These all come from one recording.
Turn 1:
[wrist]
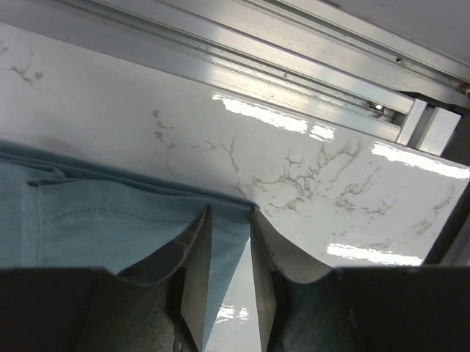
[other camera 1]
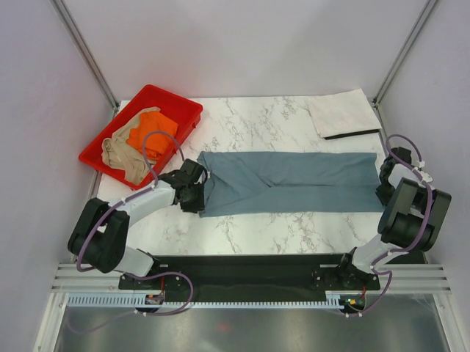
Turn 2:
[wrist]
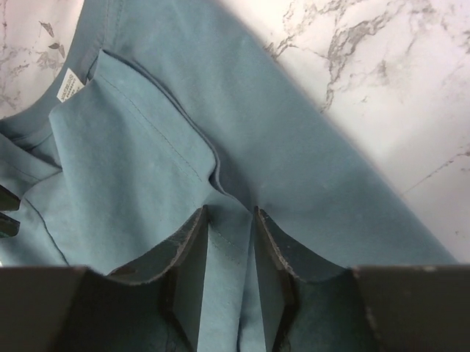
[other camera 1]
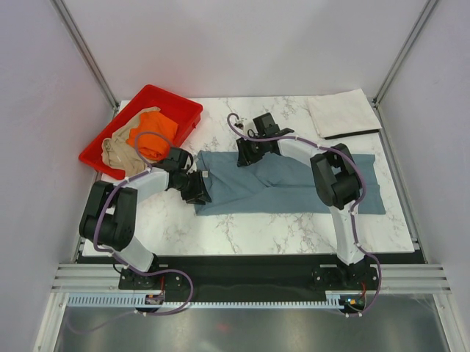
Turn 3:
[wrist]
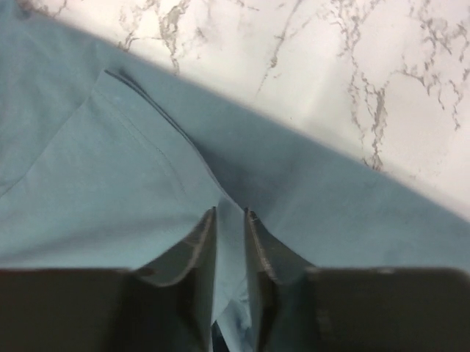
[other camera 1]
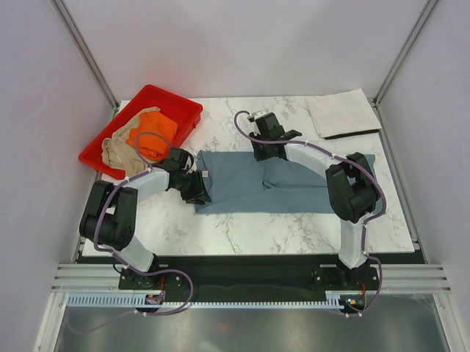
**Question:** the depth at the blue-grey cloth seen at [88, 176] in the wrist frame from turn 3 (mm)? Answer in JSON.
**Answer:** {"estimate_mm": 206}

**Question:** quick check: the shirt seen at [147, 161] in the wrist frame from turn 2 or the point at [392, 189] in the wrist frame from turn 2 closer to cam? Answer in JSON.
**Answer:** {"estimate": "point at [392, 189] in the wrist frame from turn 2"}

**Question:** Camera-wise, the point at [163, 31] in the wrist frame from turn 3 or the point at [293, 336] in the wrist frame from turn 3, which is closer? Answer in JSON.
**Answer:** {"estimate": "point at [293, 336] in the wrist frame from turn 3"}

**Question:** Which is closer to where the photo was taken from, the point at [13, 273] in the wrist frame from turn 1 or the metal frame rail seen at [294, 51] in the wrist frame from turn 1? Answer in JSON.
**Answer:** {"estimate": "point at [13, 273] in the wrist frame from turn 1"}

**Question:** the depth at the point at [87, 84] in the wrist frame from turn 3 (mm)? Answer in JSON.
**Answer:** {"estimate_mm": 199}

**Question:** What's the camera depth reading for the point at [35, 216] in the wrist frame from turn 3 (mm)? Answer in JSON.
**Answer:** {"estimate_mm": 212}

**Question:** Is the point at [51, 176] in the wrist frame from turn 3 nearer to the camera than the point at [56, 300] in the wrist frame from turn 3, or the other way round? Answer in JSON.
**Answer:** {"estimate": "point at [56, 300] in the wrist frame from turn 3"}

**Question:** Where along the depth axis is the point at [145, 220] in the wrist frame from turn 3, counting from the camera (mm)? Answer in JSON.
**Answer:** {"estimate_mm": 201}

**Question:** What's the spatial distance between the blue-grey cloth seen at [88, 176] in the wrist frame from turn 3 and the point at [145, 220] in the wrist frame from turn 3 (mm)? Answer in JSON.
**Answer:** {"estimate_mm": 54}

